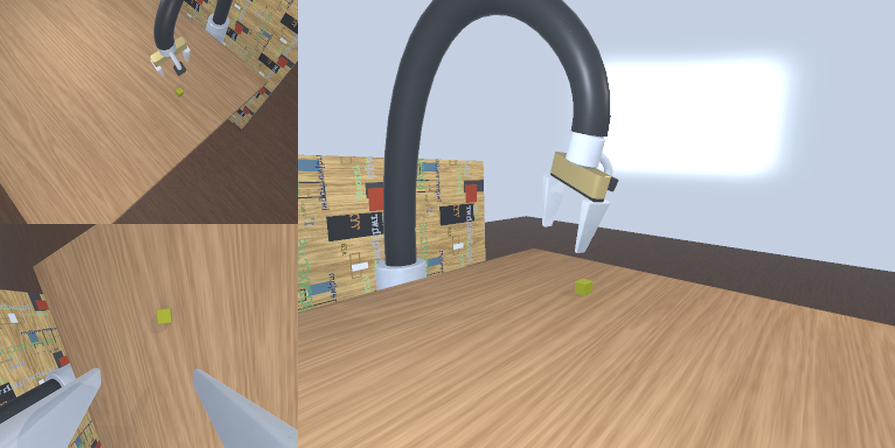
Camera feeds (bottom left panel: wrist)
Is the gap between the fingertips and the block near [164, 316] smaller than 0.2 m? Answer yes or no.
Yes.
